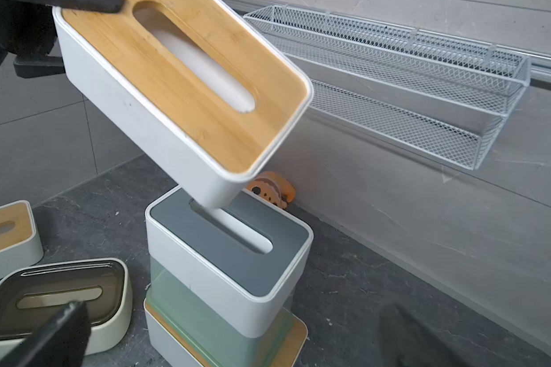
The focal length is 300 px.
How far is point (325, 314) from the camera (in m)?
0.538
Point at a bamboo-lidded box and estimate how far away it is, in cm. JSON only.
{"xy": [180, 73], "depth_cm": 20.5}
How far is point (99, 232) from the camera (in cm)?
64.0
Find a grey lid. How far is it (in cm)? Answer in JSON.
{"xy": [254, 268], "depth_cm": 30.7}
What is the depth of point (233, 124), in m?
0.203
